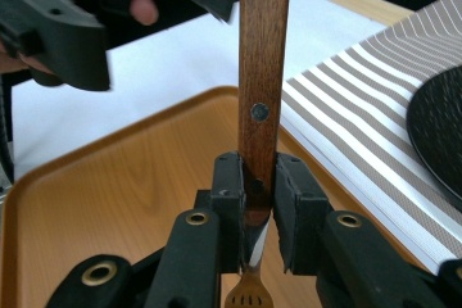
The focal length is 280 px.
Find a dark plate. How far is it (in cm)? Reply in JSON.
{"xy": [454, 105], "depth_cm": 25.9}
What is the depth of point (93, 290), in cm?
5.2
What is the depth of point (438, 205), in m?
0.215
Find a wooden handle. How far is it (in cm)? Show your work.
Location: (253, 68)
Edge pixels: (239, 103), (280, 104)
Span in pixels = √((280 − 239)² + (104 − 103)²) = 41 px
True span ≈ 1.2 cm
Depth = focal length × true span / span in pixels = 280 × 1.2 / 41 = 8.2 cm
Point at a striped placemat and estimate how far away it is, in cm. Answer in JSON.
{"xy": [345, 99], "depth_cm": 30.2}
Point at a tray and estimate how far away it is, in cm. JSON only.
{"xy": [96, 203], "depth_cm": 26.0}
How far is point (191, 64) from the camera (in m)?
0.390
